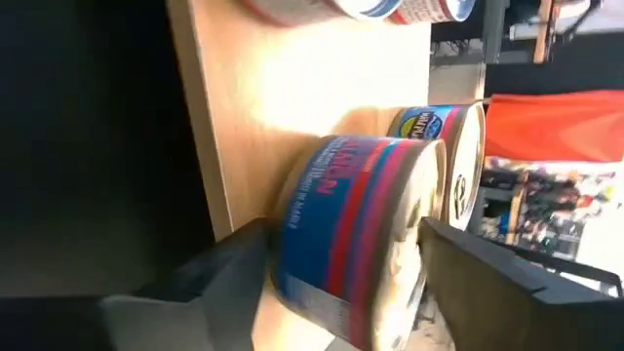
Suppose someone pokes the blue-labelled tin at pixel (458,160) so it slides right in the picture; does it go away from the centre or toward the centre of the frame? -> away from the centre
Would the blue-labelled tin at pixel (458,160) get closer to the centre if the camera's view shifted left? -> no
